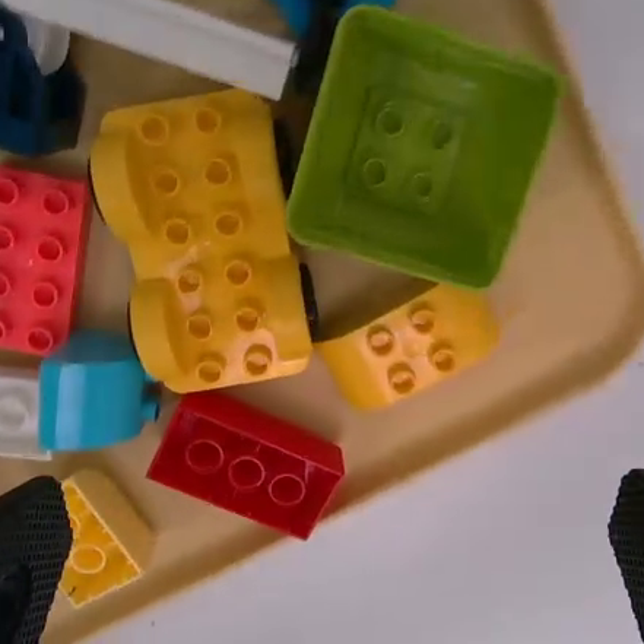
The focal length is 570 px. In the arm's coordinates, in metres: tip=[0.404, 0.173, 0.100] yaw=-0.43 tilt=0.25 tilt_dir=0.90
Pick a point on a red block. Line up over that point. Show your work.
Red block: pixel (247, 466)
Spot straight below the gripper: (322, 328)
Gap right in the image ≈ -0.029 m
Gap up in the image ≈ -0.050 m
Image right, in the arm's axes = (cos(yaw), sin(yaw)) = (cos(-0.43), sin(-0.43)) = (0.909, -0.417)
Image up, in the arm's axes = (-sin(yaw), cos(yaw)) = (0.417, 0.909)
Move = gap right × image right + gap up × image up = -0.029 × (0.909, -0.417) + (-0.050) × (0.417, 0.909) = (-0.047, -0.033) m
Target = tip + move = (0.404, 0.173) + (-0.047, -0.033) = (0.357, 0.140) m
Length of the move = √((-0.047)² + (-0.033)²) = 0.057 m
Lined up before the move (within 0.02 m)? 0.057 ≥ 0.02, so no
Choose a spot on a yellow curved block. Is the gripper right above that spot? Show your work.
Yellow curved block: pixel (412, 343)
Spot straight below the gripper: (322, 328)
Gap right in the image ≈ 0.031 m
Gap up in the image ≈ -0.005 m
Image right, in the arm's axes = (cos(yaw), sin(yaw)) = (cos(-0.43), sin(-0.43)) = (0.909, -0.417)
Image up, in the arm's axes = (-sin(yaw), cos(yaw)) = (0.417, 0.909)
Move = gap right × image right + gap up × image up = 0.031 × (0.909, -0.417) + (-0.005) × (0.417, 0.909) = (0.026, -0.017) m
Target = tip + move = (0.404, 0.173) + (0.026, -0.017) = (0.430, 0.156) m
Length of the move = √(0.026² + (-0.017)²) = 0.031 m
Lined up (within 0.02 m)? 0.031 ≥ 0.02, so no
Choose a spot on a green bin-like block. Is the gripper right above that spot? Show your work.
Green bin-like block: pixel (427, 145)
Spot straight below the gripper: (322, 328)
Gap right in the image ≈ 0.033 m
Gap up in the image ≈ 0.062 m
Image right, in the arm's axes = (cos(yaw), sin(yaw)) = (cos(-0.43), sin(-0.43)) = (0.909, -0.417)
Image up, in the arm's axes = (-sin(yaw), cos(yaw)) = (0.417, 0.909)
Move = gap right × image right + gap up × image up = 0.033 × (0.909, -0.417) + 0.062 × (0.417, 0.909) = (0.056, 0.043) m
Target = tip + move = (0.404, 0.173) + (0.056, 0.043) = (0.460, 0.216) m
Length of the move = √(0.056² + 0.043²) = 0.071 m
Lined up (within 0.02 m)? 0.071 ≥ 0.02, so no
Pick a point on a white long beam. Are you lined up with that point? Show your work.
White long beam: pixel (117, 13)
Spot straight below the gripper: (322, 328)
Gap right in the image ≈ -0.053 m
Gap up in the image ≈ 0.096 m
Image right, in the arm's axes = (cos(yaw), sin(yaw)) = (cos(-0.43), sin(-0.43)) = (0.909, -0.417)
Image up, in the arm's axes = (-sin(yaw), cos(yaw)) = (0.417, 0.909)
Move = gap right × image right + gap up × image up = -0.053 × (0.909, -0.417) + 0.096 × (0.417, 0.909) = (-0.008, 0.109) m
Target = tip + move = (0.404, 0.173) + (-0.008, 0.109) = (0.396, 0.282) m
Length of the move = √((-0.008)² + 0.109²) = 0.109 m
Lined up (within 0.02 m)? 0.109 ≥ 0.02, so no
